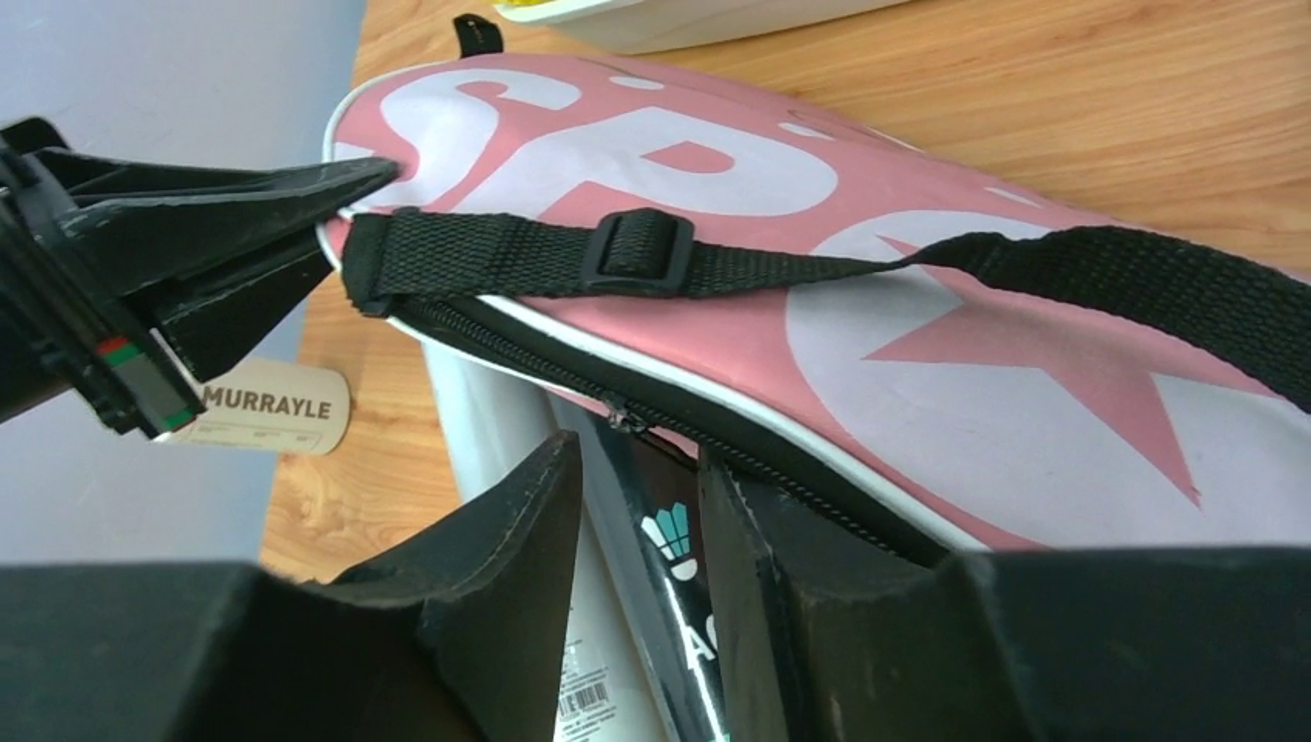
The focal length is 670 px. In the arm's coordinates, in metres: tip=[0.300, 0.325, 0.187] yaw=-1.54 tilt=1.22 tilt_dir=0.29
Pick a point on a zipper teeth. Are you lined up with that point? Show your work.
Zipper teeth: at (439, 313)
Spot straight below the gripper: (878, 490)
Offset right in the image ≈ -0.025 m
Offset up in the image ≈ 0.028 m
Image right, in the arm's axes = (cos(yaw), sin(yaw)) = (cos(-1.54), sin(-1.54)) = (0.031, -1.000)
Image up, in the arm's axes = (-sin(yaw), cos(yaw)) = (1.000, 0.031)
Move = offset right × image right + offset up × image up = -0.025 × (0.031, -1.000) + 0.028 × (1.000, 0.031) = (0.027, 0.026) m
Goal = tip + move = (0.300, 0.325) + (0.027, 0.026) = (0.327, 0.351) m
Distance to move = √(0.027² + 0.026²) = 0.037 m
Lined up (within 0.02 m)? 0.037 ≥ 0.02, so no
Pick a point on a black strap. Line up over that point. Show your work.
Black strap: at (1144, 277)
Spot straight below the gripper: (878, 490)
Offset right in the image ≈ 0.100 m
Offset up in the image ≈ 0.023 m
Image right, in the arm's axes = (cos(yaw), sin(yaw)) = (cos(-1.54), sin(-1.54)) = (0.031, -1.000)
Image up, in the arm's axes = (-sin(yaw), cos(yaw)) = (1.000, 0.031)
Move = offset right × image right + offset up × image up = 0.100 × (0.031, -1.000) + 0.023 × (1.000, 0.031) = (0.026, -0.099) m
Goal = tip + move = (0.300, 0.325) + (0.026, -0.099) = (0.326, 0.226) m
Distance to move = √(0.026² + (-0.099)²) = 0.102 m
Lined up before the move (within 0.02 m)? 0.102 ≥ 0.02, so no
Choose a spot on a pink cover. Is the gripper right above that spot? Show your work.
Pink cover: at (1067, 432)
Spot straight below the gripper: (878, 490)
Offset right in the image ≈ 0.085 m
Offset up in the image ≈ -0.003 m
Image right, in the arm's axes = (cos(yaw), sin(yaw)) = (cos(-1.54), sin(-1.54)) = (0.031, -1.000)
Image up, in the arm's axes = (-sin(yaw), cos(yaw)) = (1.000, 0.031)
Move = offset right × image right + offset up × image up = 0.085 × (0.031, -1.000) + (-0.003) × (1.000, 0.031) = (0.000, -0.085) m
Goal = tip + move = (0.300, 0.325) + (0.000, -0.085) = (0.300, 0.240) m
Distance to move = √(0.000² + (-0.085)²) = 0.085 m
Lined up (within 0.02 m)? 0.085 ≥ 0.02, so no
